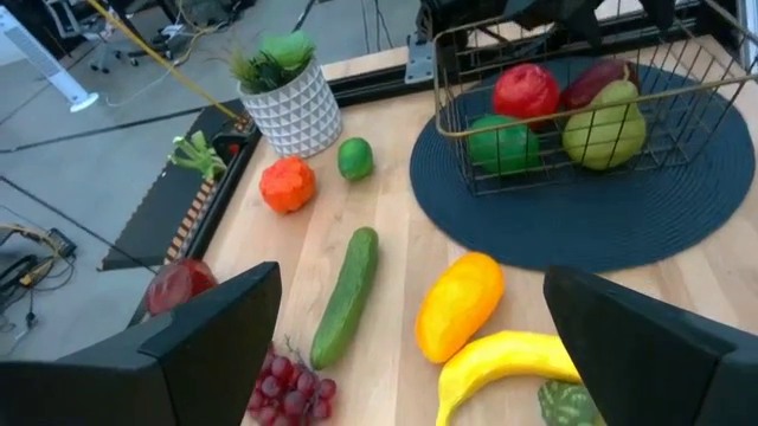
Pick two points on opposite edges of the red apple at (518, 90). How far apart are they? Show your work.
Real span ~ 7.5 cm
Endpoints: (494, 90), (559, 90)
Span in pixels = 559 - 494 = 65 px
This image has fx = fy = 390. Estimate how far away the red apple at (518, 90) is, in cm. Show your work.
Distance from the camera = focal length * real span / span in pixels = 390 * 7.5 / 65 = 45.0 cm
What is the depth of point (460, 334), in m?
0.325
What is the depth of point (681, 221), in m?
0.371
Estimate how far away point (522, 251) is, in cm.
39.9
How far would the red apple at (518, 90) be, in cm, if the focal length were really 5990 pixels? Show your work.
Distance from the camera = focal length * real span / span in pixels = 5990 * 7.5 / 65 = 691.2 cm
